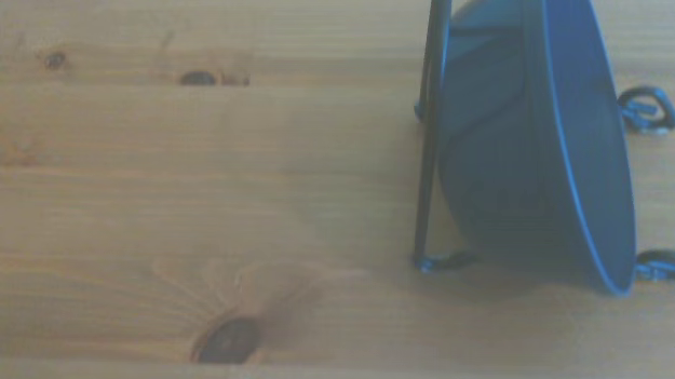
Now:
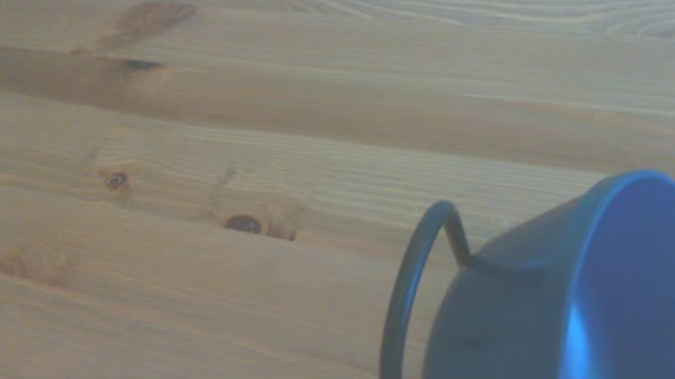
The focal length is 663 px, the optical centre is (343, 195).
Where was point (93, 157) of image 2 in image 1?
[21, 42]
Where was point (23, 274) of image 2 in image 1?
out of view
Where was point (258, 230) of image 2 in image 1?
[213, 82]
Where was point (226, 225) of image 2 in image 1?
[181, 82]
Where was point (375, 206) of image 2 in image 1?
[314, 44]
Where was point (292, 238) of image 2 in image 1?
[246, 83]
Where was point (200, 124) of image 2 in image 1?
out of view
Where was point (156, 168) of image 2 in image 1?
[92, 43]
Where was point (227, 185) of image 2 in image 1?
[170, 47]
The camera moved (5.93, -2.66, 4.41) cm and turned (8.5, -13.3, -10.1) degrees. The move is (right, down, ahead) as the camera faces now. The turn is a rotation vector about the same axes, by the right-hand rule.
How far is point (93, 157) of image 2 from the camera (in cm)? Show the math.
Match in image 1: (21, 42)
Lens distortion: small
Without the rotation = (21, 42) rotated by (-8.5, 13.3, 10.1) degrees = (220, 115)
Parallax in x = 220 - 93 = 127 px
Pixels from centre = 220 - 343 = -123 px
Depth = (focal length * move right - pixels from centre * move ahead) / parallax = (663 * 5.93 - (-123) * 4.41) / 127 = (3931.59 - (-542.43)) / 127 = 4474.02 / 127 = 35.2 cm
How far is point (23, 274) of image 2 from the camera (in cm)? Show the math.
Match in image 1: out of view, so can't triangulate
Estimated depth: about 32.1 cm
